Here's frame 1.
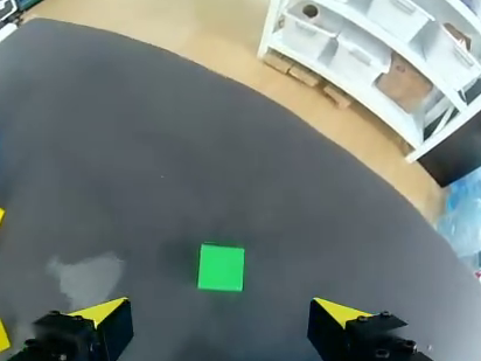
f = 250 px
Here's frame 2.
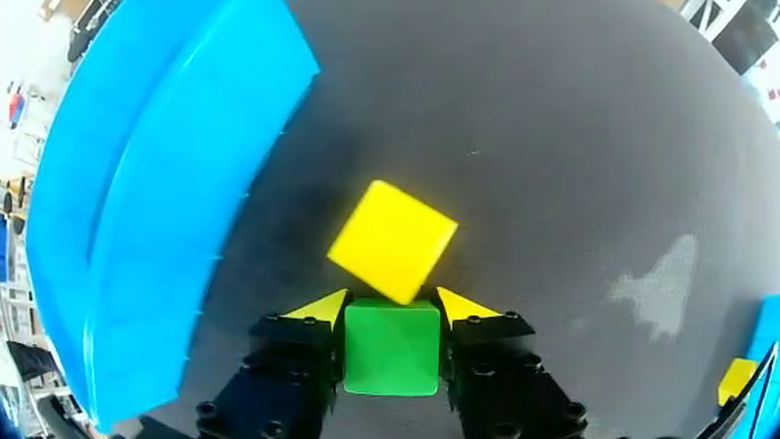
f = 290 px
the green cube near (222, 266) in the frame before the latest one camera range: 0.161 metres
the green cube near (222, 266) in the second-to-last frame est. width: 0.029 metres
